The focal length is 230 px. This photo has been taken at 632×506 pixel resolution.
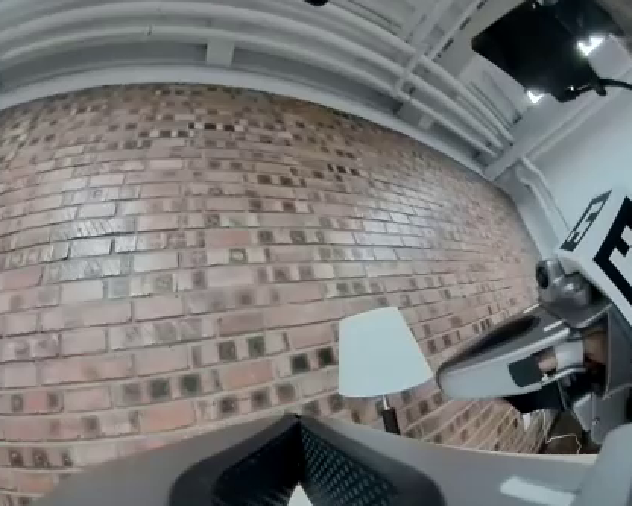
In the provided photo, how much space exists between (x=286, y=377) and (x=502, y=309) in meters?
1.294

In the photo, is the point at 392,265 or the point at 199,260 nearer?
the point at 199,260

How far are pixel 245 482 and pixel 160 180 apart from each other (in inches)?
30.57

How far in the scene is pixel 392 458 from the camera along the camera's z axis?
0.171 ft

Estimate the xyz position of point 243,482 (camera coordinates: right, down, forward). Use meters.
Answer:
(-0.022, 0.070, 0.046)

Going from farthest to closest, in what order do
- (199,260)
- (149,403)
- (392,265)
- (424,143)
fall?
(424,143), (392,265), (199,260), (149,403)

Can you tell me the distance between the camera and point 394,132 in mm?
1557

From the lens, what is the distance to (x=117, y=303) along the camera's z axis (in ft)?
1.309

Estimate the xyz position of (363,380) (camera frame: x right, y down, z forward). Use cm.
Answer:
(9.7, 24.3, 39.5)

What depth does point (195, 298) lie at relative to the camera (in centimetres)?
48.2

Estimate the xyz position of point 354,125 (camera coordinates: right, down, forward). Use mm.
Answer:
(232, -760, 1326)

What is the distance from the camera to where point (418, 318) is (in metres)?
0.753

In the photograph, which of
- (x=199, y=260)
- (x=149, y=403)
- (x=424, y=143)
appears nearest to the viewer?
(x=149, y=403)

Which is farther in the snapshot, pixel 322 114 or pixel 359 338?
pixel 322 114

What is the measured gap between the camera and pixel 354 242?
79.5cm

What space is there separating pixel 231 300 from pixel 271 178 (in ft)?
1.516

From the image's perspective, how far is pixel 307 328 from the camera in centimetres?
56.1

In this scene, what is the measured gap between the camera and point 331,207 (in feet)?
2.750

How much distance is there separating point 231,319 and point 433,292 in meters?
0.762

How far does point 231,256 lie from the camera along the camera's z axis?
57.8cm

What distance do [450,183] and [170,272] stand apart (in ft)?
5.854

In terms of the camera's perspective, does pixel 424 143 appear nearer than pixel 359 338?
No

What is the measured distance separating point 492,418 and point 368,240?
3.088 feet
